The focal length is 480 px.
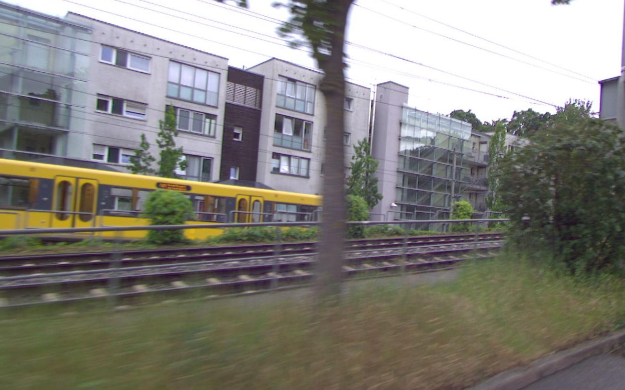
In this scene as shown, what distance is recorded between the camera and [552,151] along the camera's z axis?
612 centimetres

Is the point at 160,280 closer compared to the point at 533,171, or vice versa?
the point at 533,171

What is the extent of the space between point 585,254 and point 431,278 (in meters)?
2.40

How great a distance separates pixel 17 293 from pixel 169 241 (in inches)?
255

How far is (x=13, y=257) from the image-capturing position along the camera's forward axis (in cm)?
1060

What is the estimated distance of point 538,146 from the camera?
643 cm

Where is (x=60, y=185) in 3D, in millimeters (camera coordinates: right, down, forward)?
(-10299, -388, 20450)

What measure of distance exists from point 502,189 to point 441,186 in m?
43.0

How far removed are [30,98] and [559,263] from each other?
1187 inches

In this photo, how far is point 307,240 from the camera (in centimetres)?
1615

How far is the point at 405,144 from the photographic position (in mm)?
43525

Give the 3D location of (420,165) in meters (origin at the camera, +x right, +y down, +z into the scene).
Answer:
(9.91, -2.63, 42.93)

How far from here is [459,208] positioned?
2203 cm

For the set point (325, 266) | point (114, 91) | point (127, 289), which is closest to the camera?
point (127, 289)

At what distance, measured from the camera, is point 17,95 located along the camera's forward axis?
2791cm

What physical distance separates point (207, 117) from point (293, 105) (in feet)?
22.2

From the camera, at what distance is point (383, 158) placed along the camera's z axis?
131 ft

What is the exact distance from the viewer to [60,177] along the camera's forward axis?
59.9ft

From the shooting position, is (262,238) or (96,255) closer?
(96,255)

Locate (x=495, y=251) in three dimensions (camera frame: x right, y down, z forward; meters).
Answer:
(2.67, 0.79, 6.73)

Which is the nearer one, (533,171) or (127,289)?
(533,171)

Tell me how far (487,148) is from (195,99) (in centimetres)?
3444

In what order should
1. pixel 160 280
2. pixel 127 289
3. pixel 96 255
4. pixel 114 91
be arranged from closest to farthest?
pixel 127 289 → pixel 160 280 → pixel 96 255 → pixel 114 91
